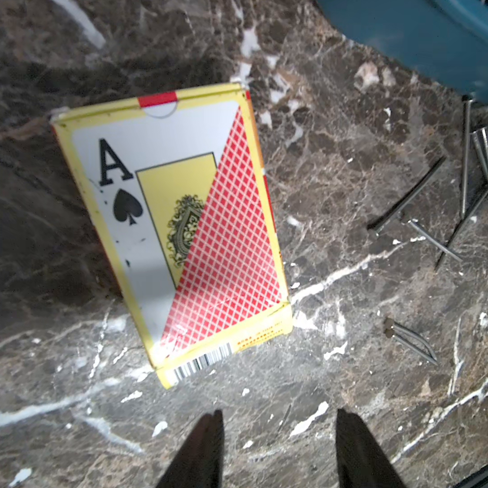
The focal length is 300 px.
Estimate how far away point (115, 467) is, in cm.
14.4
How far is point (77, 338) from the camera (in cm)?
12.5
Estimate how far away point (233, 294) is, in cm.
13.2
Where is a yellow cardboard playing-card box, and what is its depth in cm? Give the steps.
Position in the image: (162, 155)
Endpoints: (144, 96), (248, 346)
Apparent span = √((248 - 144)² + (346 - 96)²) = 271 px
Physical span ≈ 10.1 cm
Depth = focal length · physical span / apparent span = 300 · 10.1 / 271 = 11.2 cm
